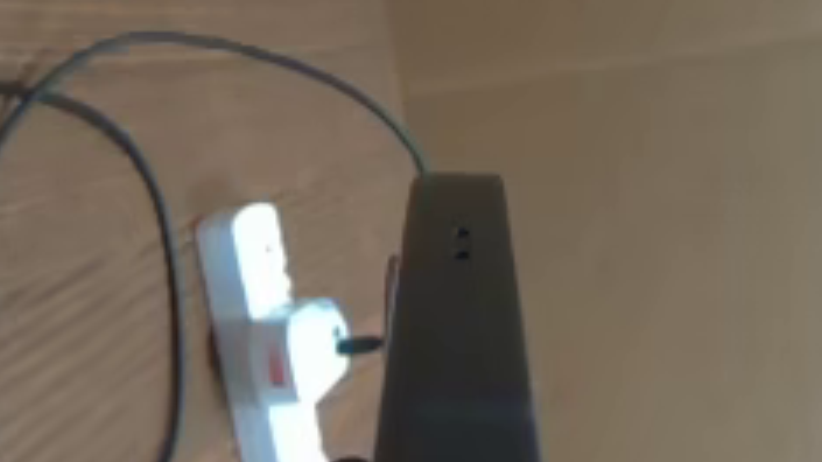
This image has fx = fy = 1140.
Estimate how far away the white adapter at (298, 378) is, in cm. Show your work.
Real size ≈ 6.2 cm
Opposite edges: (229, 392), (342, 370)
Size in the image = √((342 - 229)² + (392 - 370)²) = 115 px
Depth = focal length · real size / size in the image = 1140 · 6.2 / 115 = 61.5 cm
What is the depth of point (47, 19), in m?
0.516
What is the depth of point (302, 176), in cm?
76.9
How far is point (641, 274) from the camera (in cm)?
96.6
